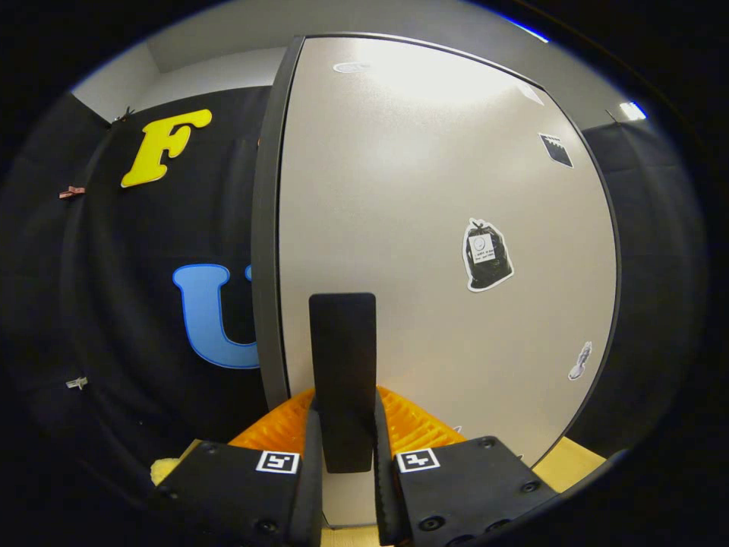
- Need to know the nearer one: the point located at (449, 228) or the dark upright handle located at (342, 365).
- the dark upright handle
- Give the depth of the spot at (422, 132) relative to the camera. Report lengths in centimeters. No need to be exact. Write numbers in words.
- fifteen centimetres
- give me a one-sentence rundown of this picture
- A gripper with orange finger pads is at a black upright bar in front of a pale panel with stickers, with a black curtain and colourful letters to the left.
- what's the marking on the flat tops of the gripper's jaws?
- black and white square markers
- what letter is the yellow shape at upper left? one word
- F
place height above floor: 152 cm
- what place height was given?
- The place height given is 152 cm above the floor.
